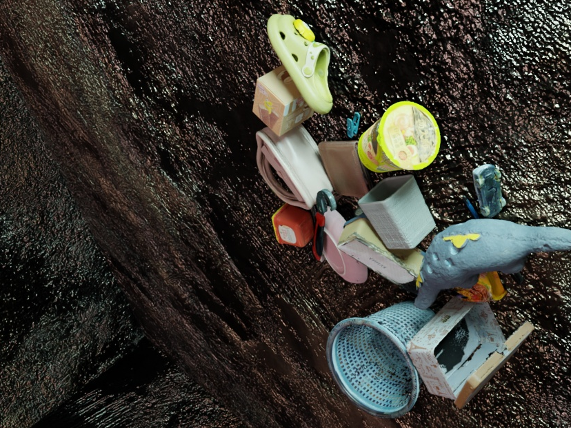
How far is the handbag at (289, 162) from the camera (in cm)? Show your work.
Edges: (266, 126), (297, 206)
Actual span across the line of sight ≈ 18.7 cm
Span in pixels = √((297 - 266)² + (206 - 126)²) = 86 px
Focal length ≈ 630 px
Distance from the camera = focal length × actual span / span in pixels = 630 × 18.7 / 86 = 137.0 cm
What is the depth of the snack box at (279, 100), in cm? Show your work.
Edges: (260, 77), (294, 128)
Actual span across the line of sight ≈ 11.7 cm
Span in pixels = √((294 - 260)² + (128 - 77)²) = 61 px
Distance from the camera = focal length × actual span / span in pixels = 630 × 11.7 / 61 = 120.8 cm
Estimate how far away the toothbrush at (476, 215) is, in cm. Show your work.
Edges: (461, 197), (523, 283)
Actual span across the line of sight ≈ 18.4 cm
Span in pixels = √((523 - 461)² + (283 - 197)²) = 106 px
Distance from the camera = focal length × actual span / span in pixels = 630 × 18.4 / 106 = 109.4 cm
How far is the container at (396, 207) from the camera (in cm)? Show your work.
Edges: (379, 182), (419, 243)
Actual span across the line of sight ≈ 13.7 cm
Span in pixels = √((419 - 379)² + (243 - 182)²) = 73 px
Distance from the camera = focal length × actual span / span in pixels = 630 × 13.7 / 73 = 118.2 cm
